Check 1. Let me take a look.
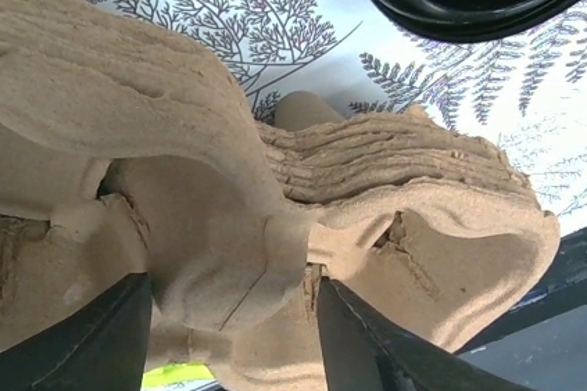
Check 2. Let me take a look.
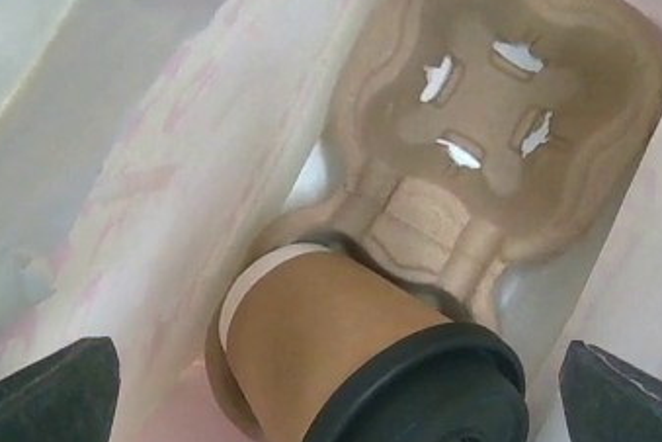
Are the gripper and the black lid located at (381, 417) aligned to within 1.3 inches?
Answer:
No
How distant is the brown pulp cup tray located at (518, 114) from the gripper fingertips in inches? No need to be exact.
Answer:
6
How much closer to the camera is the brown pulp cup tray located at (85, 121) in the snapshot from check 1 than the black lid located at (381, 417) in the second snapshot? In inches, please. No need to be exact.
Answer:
4
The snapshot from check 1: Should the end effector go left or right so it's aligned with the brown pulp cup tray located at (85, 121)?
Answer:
left
